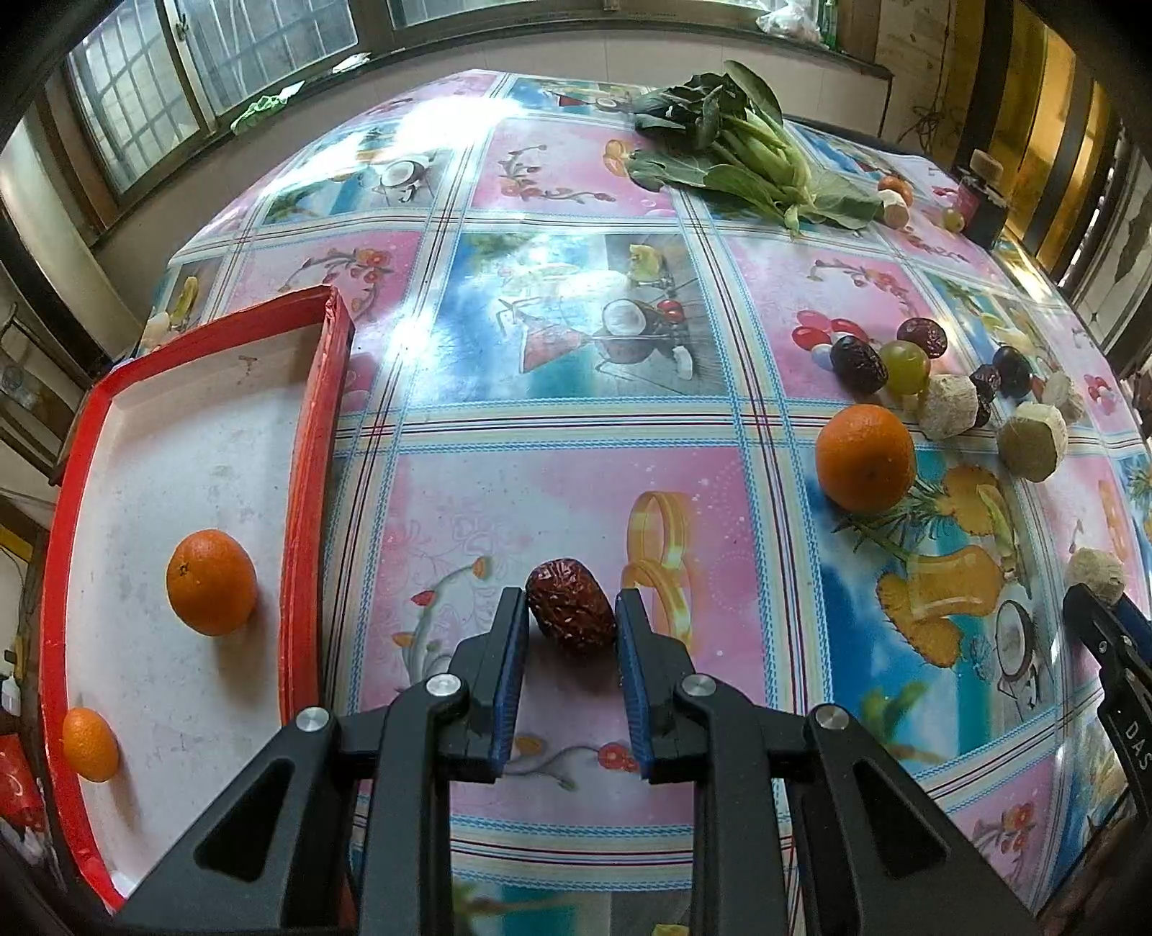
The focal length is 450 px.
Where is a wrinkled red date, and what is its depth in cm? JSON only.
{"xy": [573, 609], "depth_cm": 10.7}
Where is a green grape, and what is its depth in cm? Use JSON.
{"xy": [906, 366], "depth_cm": 13.4}
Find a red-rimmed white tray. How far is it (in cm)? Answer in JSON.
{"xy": [312, 505], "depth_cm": 11.8}
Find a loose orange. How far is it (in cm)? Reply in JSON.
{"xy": [865, 458], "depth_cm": 10.8}
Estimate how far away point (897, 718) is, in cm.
9.4
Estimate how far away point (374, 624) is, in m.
0.124
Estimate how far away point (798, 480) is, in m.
0.134
